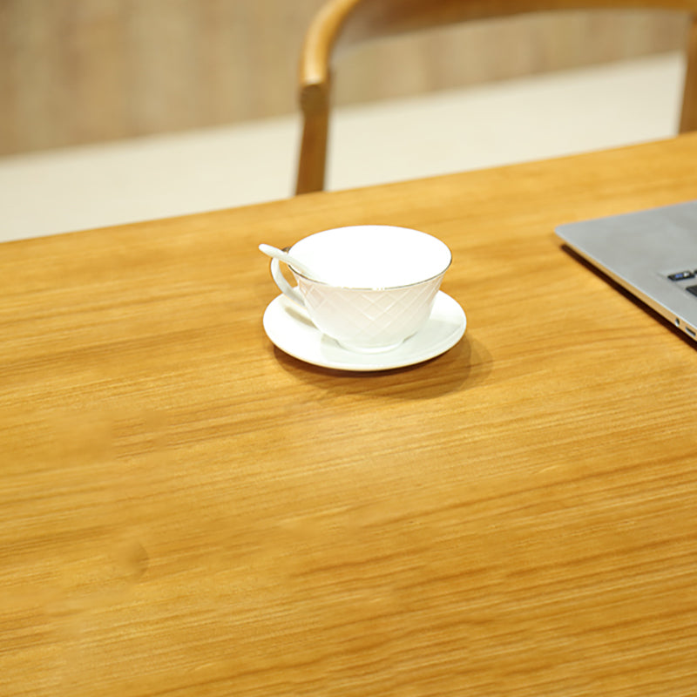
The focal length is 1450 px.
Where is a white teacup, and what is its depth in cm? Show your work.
Pixel: (367, 282)
Edges: (278, 286), (442, 279)
Size in the image = sqrt((442 - 278)^2 + (286 - 279)^2) = 164 px
True size: about 11.7 cm
Distance = focal length * true size / size in the image = 1450 * 11.7 / 164 = 103.4 cm
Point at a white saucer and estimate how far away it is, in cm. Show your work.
Pixel: (339, 357)
Edges: (269, 338), (461, 336)
Size in the image = sqrt((461 - 269)^2 + (338 - 336)^2) = 192 px
True size: about 13.6 cm
Distance = focal length * true size / size in the image = 1450 * 13.6 / 192 = 102.7 cm
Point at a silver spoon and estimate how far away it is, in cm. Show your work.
Pixel: (288, 260)
Edges: (259, 245), (321, 279)
Size in the image = sqrt((321 - 259)^2 + (279 - 245)^2) = 71 px
True size: about 4.9 cm
Distance = focal length * true size / size in the image = 1450 * 4.9 / 71 = 100.1 cm
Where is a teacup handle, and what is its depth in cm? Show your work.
Pixel: (285, 284)
Edges: (271, 260), (301, 307)
Size in the image = sqrt((301 - 271)^2 + (307 - 260)^2) = 56 px
True size: about 4.1 cm
Distance = focal length * true size / size in the image = 1450 * 4.1 / 56 = 106.2 cm
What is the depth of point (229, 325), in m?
1.078
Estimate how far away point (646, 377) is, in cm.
99.2
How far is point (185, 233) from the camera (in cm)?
122.3
